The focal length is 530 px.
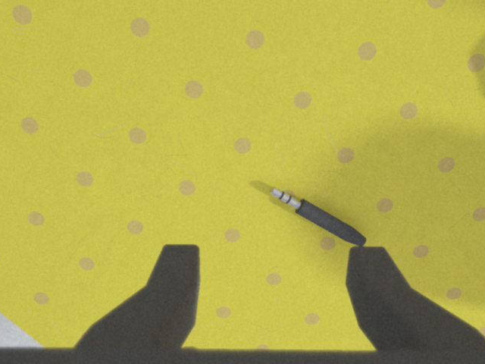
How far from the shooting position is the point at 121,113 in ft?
0.666

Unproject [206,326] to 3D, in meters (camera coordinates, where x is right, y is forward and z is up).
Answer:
(-0.017, 0.248, -0.068)

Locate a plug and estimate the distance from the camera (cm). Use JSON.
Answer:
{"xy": [321, 218], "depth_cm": 21.7}

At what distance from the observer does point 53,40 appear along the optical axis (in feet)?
0.626

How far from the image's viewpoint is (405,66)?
197 millimetres

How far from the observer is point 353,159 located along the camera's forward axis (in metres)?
0.213

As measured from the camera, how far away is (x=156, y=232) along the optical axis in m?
0.226

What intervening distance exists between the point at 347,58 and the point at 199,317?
13.3 centimetres

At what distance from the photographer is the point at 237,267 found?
0.234 m

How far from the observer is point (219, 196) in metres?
0.219

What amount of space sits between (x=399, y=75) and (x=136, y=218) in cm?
12.0

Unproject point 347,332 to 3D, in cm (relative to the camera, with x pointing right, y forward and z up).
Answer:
(5.0, 25.1, -7.1)

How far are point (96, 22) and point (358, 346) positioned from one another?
0.609 ft

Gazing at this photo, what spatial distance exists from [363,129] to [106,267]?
0.125m

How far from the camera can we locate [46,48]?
19.2 cm
